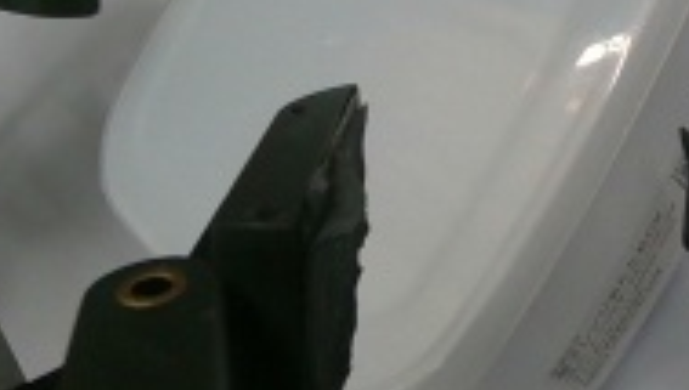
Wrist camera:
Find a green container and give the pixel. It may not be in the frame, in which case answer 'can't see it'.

can't see it

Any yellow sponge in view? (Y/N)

N

Could you estimate how far point (195, 184) is from the camera? In cm, please. Round it.

about 17 centimetres

